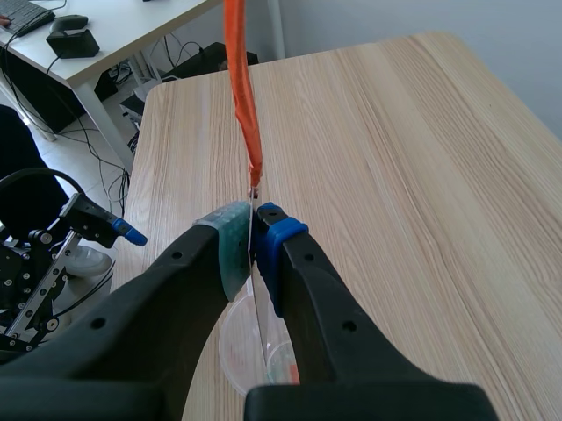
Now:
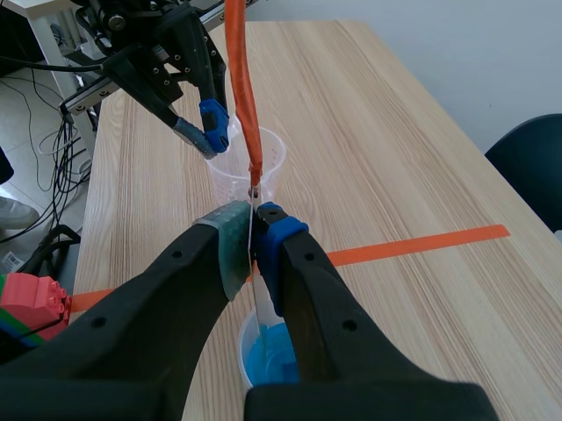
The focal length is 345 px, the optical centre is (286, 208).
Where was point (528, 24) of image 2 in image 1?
out of view
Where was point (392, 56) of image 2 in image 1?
[494, 83]
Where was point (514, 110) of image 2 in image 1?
out of view
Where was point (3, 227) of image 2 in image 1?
[83, 276]
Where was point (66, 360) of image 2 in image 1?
on the gripper
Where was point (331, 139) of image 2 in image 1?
[412, 242]
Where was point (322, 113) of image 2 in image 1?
[398, 196]
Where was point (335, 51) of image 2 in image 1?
[411, 86]
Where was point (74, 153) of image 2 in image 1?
hidden
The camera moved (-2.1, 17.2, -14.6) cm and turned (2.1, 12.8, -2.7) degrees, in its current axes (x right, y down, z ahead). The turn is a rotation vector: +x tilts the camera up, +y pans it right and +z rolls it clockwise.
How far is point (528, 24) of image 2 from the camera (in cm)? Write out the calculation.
In image 1: out of view, so can't triangulate
Depth ≈ 75.2 cm
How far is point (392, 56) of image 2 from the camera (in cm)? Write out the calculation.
In image 1: (494, 83)
Lens distortion: small
Without the rotation = (494, 83) rotated by (-2.1, -12.8, 2.7) degrees = (403, 116)
Parallax in y = 116 - 56 = 60 px
Pixels from centre = 116 - 208 = -92 px
Depth = (focal length * move down - pixels from centre * move ahead) / parallax = (345 * 17.2 - (-92) * (-14.6)) / 60 = (5934 - 1343.2) / 60 = 4590.8 / 60 = 76.5 cm
